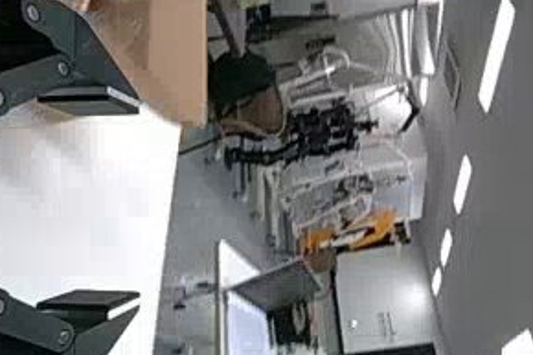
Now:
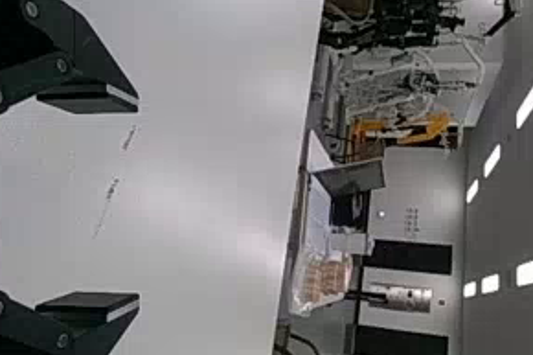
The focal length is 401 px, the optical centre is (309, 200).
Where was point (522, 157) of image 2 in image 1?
[471, 240]
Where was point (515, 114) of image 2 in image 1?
[453, 201]
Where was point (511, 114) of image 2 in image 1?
[450, 201]
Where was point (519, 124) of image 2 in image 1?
[458, 209]
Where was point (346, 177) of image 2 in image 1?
[273, 286]
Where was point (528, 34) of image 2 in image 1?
[442, 129]
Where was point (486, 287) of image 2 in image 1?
out of view
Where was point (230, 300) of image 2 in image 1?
out of view
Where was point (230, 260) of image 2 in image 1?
out of view
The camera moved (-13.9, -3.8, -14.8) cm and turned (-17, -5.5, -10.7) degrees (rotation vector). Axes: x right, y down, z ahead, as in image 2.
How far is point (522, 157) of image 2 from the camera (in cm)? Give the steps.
In image 1: (471, 240)
Lens distortion: small
With the camera's turn undone = (471, 240) rotated by (17, 5.5, 10.7) degrees = (519, 155)
Disparity in x = 519 - 522 = -3 px, too small to triangulate
Depth by eye ~ 602.0 cm
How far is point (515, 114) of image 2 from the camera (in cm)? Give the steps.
In image 1: (453, 201)
Lens distortion: small
With the camera's turn undone = (453, 201) rotated by (17, 5.5, 10.7) degrees = (513, 110)
Disparity in y = 110 - 114 = -4 px, too small to triangulate
Depth by eye ~ 650.2 cm
